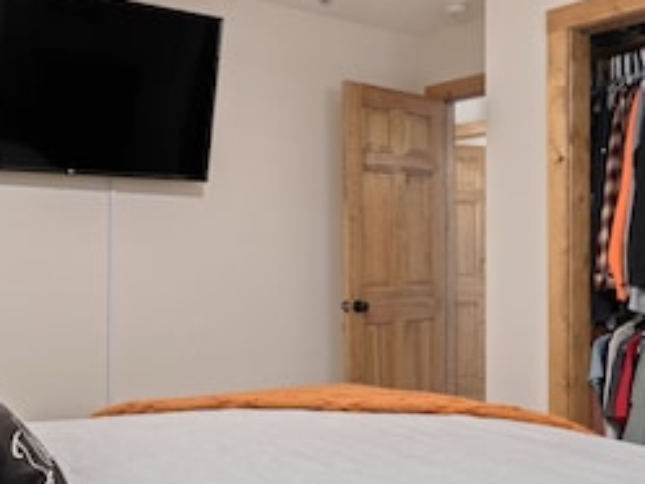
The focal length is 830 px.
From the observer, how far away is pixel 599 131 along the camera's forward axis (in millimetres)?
3463

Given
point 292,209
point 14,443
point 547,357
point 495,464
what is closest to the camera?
point 14,443

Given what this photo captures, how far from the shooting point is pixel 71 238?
3.58 metres

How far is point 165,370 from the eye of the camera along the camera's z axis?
3807 mm

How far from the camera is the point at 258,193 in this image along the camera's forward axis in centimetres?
417

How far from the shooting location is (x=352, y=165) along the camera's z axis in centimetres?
420

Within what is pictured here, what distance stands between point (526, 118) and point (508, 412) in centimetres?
163

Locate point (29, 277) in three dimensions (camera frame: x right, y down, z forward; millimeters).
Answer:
(-1241, 152, 3460)

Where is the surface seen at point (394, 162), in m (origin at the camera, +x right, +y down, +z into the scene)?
(0.38, -0.42, 4.46)

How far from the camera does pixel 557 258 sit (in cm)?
326

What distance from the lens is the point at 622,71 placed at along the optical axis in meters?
3.40

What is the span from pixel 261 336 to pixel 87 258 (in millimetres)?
985

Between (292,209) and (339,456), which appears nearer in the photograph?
(339,456)

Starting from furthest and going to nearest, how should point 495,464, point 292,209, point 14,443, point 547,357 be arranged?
point 292,209 > point 547,357 > point 495,464 > point 14,443

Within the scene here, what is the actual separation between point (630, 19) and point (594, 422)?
155 centimetres

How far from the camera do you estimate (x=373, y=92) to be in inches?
170

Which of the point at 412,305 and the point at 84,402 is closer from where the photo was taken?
the point at 84,402

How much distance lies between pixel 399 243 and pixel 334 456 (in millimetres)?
2883

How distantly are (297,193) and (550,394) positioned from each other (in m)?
1.69

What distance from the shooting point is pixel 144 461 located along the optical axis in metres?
1.60

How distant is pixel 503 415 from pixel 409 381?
243 centimetres

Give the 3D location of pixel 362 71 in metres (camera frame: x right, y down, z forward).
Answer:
(0.22, -0.94, 4.62)
